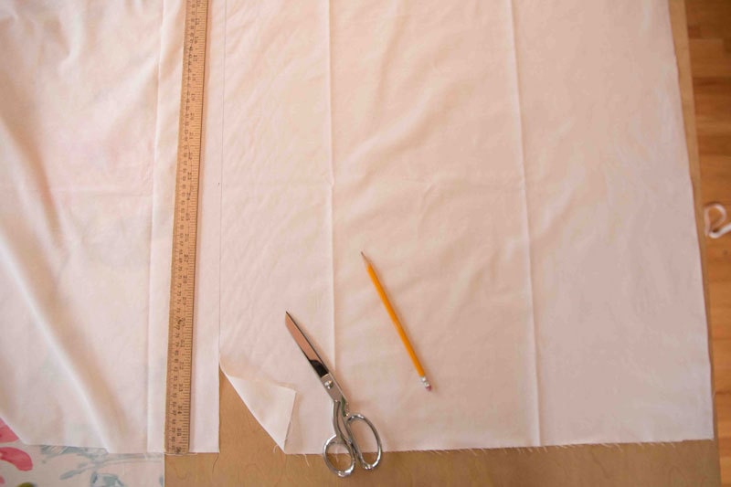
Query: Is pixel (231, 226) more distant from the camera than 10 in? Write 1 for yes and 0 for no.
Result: 1
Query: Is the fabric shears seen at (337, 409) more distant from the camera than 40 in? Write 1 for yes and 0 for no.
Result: 0
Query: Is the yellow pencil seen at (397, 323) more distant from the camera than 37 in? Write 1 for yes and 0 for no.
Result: 0
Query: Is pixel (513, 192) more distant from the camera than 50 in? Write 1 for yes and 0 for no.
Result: 0
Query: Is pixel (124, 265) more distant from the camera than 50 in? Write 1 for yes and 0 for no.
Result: 0
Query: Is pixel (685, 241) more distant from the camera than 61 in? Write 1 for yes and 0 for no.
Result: 0
